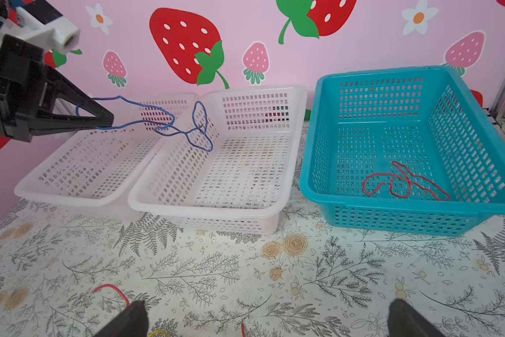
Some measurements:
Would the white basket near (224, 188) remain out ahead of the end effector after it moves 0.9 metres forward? no
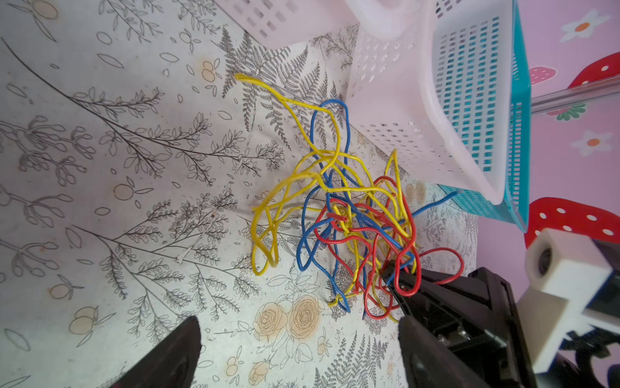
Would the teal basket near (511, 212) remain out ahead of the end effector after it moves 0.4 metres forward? no
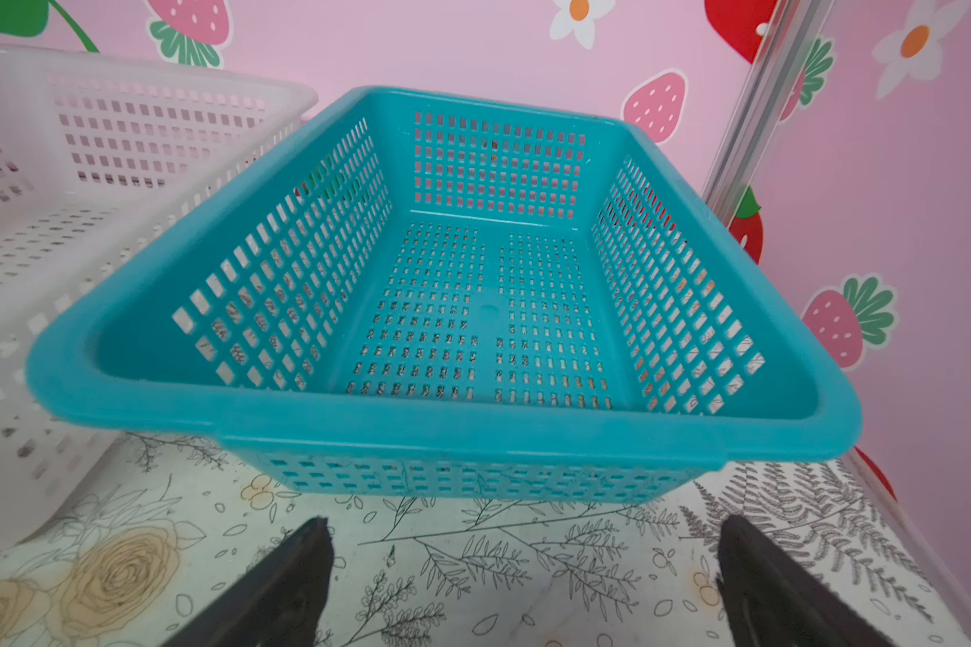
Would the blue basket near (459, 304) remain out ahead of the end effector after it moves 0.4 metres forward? no
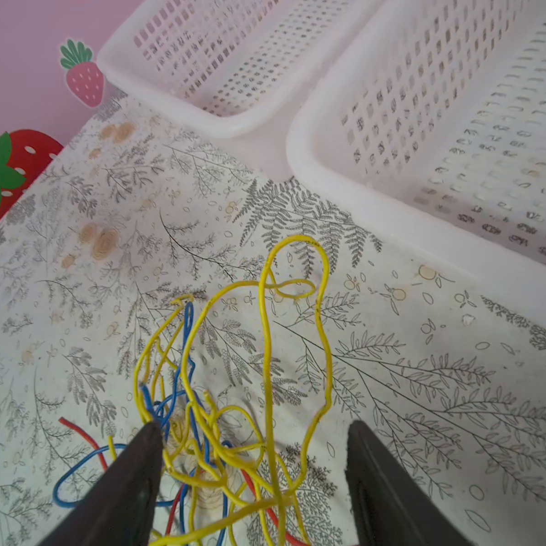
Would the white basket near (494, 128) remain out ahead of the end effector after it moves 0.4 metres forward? no
